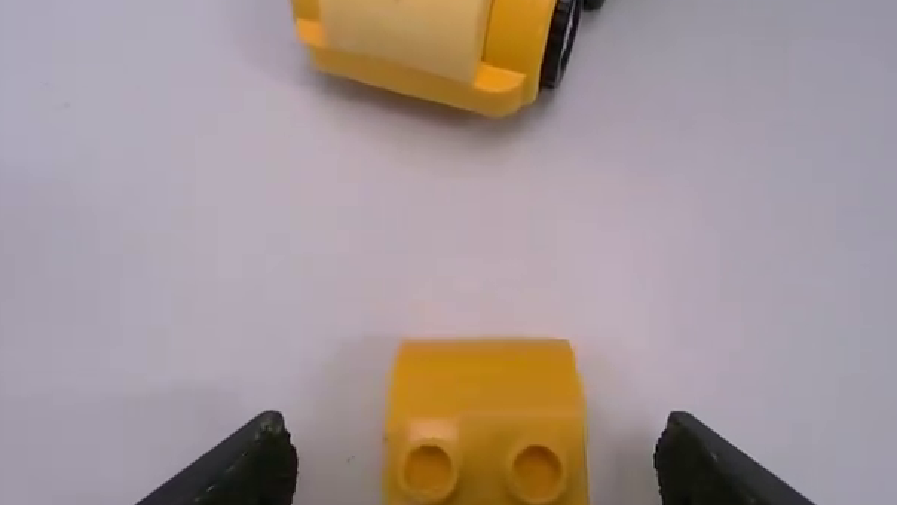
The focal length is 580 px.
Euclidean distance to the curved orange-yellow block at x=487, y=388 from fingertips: 0.011 meters
